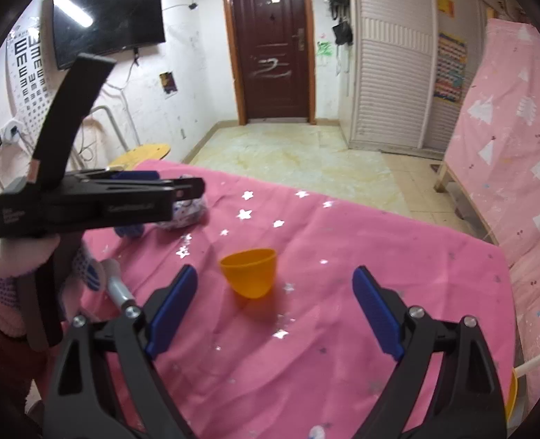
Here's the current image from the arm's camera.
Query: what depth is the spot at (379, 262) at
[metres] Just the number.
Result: 0.163
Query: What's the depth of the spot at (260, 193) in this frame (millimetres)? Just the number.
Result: 238
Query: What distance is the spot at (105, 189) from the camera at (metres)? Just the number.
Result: 0.089
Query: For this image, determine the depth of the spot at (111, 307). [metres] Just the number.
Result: 0.144
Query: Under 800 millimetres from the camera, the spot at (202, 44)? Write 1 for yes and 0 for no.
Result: 0
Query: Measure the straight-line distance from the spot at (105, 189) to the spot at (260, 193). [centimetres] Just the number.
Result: 16.8
